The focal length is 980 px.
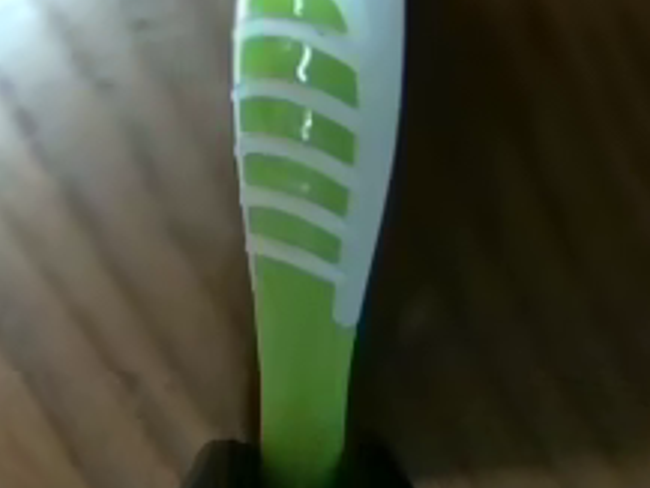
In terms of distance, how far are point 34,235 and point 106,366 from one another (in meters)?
0.016

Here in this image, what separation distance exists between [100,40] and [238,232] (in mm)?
21

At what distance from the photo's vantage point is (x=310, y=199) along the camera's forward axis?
0.265 ft

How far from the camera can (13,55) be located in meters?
0.080

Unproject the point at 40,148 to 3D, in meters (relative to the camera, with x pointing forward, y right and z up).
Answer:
(0.085, -0.025, 0.009)

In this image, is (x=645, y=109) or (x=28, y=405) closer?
(x=645, y=109)

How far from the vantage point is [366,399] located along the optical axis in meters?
0.098

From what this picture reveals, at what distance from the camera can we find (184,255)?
0.297 feet

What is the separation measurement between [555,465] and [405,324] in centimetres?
2.3

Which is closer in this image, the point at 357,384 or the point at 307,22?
the point at 307,22

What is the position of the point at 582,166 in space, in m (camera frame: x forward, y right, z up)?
(0.084, 0.022, 0.007)

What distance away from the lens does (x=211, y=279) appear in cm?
9.2

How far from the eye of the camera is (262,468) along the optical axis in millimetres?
94

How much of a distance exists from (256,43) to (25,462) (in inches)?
2.21

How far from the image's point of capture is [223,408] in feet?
0.328

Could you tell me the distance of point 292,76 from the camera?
76mm

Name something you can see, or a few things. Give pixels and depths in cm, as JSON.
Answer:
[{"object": "ribbed green-and-white toothbrush", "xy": [310, 115], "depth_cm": 7.7}, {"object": "lime-green toothbrush", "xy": [310, 175], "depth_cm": 8.0}]
